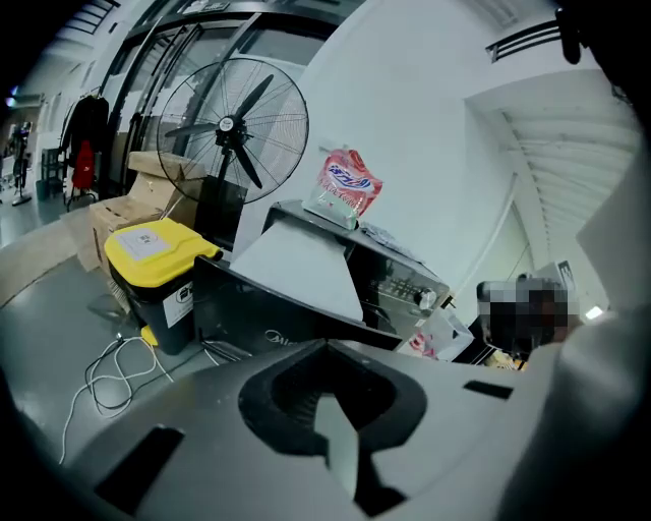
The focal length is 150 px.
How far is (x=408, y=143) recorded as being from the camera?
2.784 ft

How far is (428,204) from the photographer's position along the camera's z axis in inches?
40.34

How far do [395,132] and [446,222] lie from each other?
32.57 inches

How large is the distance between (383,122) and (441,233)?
0.990 m

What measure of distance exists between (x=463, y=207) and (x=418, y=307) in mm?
1271

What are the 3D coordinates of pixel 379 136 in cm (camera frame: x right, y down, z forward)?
(37.3, -83.9, 83.6)

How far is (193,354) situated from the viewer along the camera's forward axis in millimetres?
570

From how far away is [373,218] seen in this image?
1.059 metres

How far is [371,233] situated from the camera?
572mm

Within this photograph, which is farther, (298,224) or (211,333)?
(298,224)

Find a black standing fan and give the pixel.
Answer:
[233, 126]

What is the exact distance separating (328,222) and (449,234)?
1310mm

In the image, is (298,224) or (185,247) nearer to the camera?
(298,224)

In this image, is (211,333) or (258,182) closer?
(211,333)

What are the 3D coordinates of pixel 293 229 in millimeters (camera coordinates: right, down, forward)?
(-72, -73, 346)

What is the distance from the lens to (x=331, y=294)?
203 mm

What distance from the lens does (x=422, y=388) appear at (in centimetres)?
4.2

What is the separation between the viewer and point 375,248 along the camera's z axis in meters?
0.372
